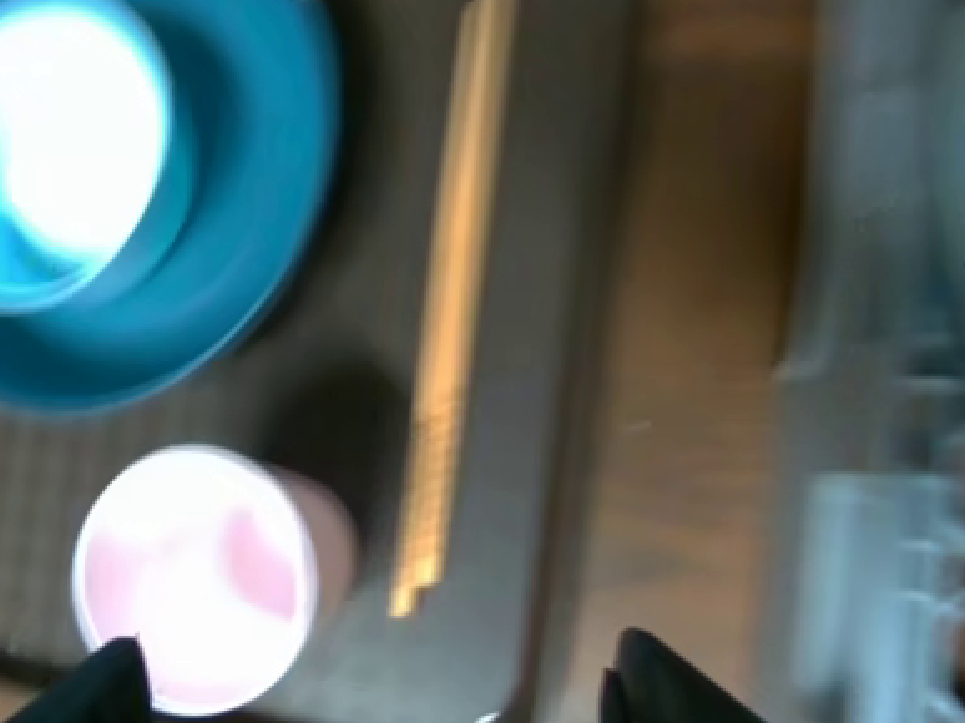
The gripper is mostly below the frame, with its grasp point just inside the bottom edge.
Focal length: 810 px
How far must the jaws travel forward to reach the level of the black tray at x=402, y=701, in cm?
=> 15.8 centimetres.
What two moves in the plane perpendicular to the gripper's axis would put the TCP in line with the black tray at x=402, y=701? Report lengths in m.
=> Right: 0.013 metres, then down: 0.155 metres.
